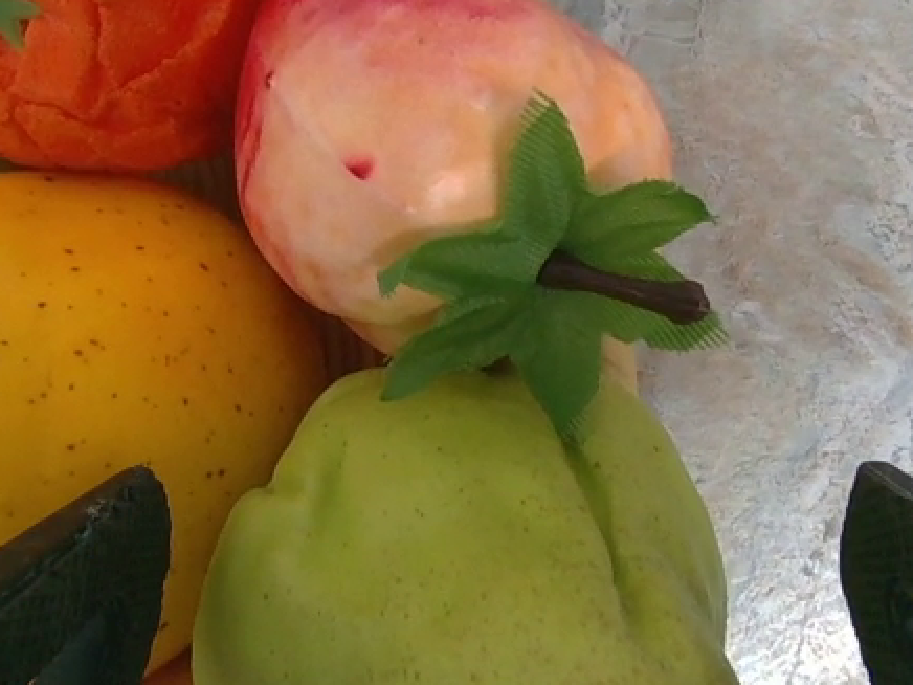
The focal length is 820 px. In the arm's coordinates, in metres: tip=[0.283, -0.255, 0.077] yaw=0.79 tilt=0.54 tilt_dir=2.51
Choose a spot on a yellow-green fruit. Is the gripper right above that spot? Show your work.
Yellow-green fruit: at (438, 564)
Where the gripper would land: (505, 510)
Gap right in the image ≈ -0.006 m
Gap up in the image ≈ -0.003 m
Image right, in the arm's axes = (cos(yaw), sin(yaw)) = (cos(0.79), sin(0.79)) = (0.704, 0.710)
Image up, in the arm's axes = (-sin(yaw), cos(yaw)) = (-0.710, 0.704)
Move = gap right × image right + gap up × image up = -0.006 × (0.704, 0.710) + (-0.003) × (-0.710, 0.704) = (-0.002, -0.006) m
Goal = tip + move = (0.283, -0.255) + (-0.002, -0.006) = (0.281, -0.261) m
Distance to move = √((-0.002)² + (-0.006)²) = 0.006 m
Lined up (within 0.02 m)? 0.006 < 0.02, so yes
